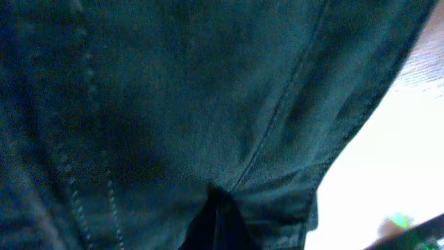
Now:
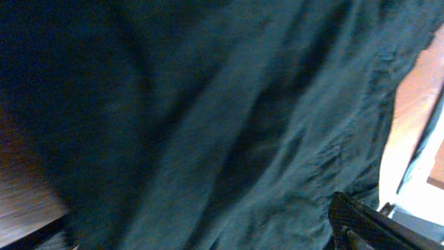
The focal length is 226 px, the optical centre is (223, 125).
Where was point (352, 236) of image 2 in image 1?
on the gripper
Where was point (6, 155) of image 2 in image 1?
out of view
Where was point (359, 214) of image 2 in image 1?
on the gripper
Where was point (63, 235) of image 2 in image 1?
on the gripper
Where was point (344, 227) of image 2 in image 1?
on the gripper
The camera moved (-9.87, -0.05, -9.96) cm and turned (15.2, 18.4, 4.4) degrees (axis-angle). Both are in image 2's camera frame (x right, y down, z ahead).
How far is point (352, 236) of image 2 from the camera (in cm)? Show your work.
Same point in image 1: it moves with the camera, so can't triangulate
Estimated depth ≈ 8.1 cm
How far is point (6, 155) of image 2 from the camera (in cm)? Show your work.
Same point in image 1: out of view, so can't triangulate
Estimated depth ≈ 7.0 cm
